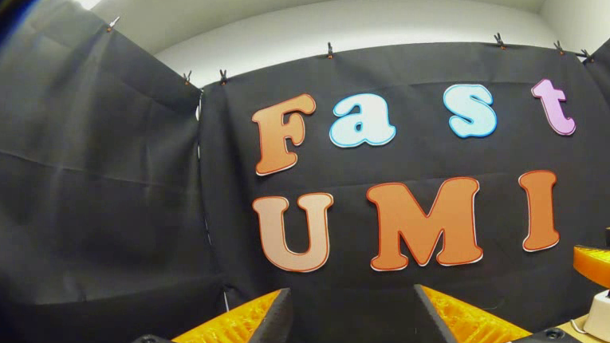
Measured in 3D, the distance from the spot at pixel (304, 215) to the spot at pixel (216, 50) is one hundred sixty-eight centimetres.
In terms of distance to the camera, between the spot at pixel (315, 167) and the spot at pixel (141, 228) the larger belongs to the spot at pixel (315, 167).
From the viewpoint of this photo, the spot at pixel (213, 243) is one hundred five centimetres away.
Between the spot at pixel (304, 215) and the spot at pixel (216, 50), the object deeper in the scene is the spot at pixel (216, 50).
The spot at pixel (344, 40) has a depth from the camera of one hundred twenty-three centimetres.
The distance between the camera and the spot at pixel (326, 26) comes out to one hundred thirty-three centimetres.
